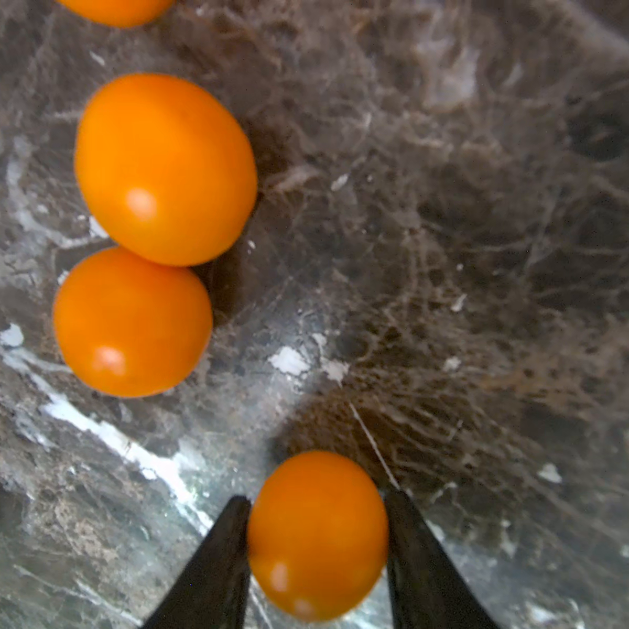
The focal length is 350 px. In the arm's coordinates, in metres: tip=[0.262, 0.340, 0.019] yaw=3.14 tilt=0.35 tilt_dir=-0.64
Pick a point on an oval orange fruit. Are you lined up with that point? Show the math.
Oval orange fruit: pixel (316, 536)
Where the gripper would land: (320, 514)
Offset right in the image: about 0.006 m
Offset up in the image: about 0.014 m (as if seen from straight overhead; perspective puts the point's pixel below the landing spot)
Image right, in the arm's axes = (cos(yaw), sin(yaw)) = (cos(3.14), sin(3.14)) = (-1.000, 0.002)
Image up, in the arm's axes = (-sin(yaw), cos(yaw)) = (-0.002, -1.000)
Move = offset right * image right + offset up * image up = 0.006 * (-1.000, 0.002) + 0.014 * (-0.002, -1.000) = (-0.006, -0.014) m
New position = tip + move = (0.262, 0.340) + (-0.006, -0.014) = (0.256, 0.326) m
Length of the move = sqrt((-0.006)^2 + (-0.014)^2) = 0.015 m
Lined up (within 0.02 m)? 0.015 < 0.02, so yes
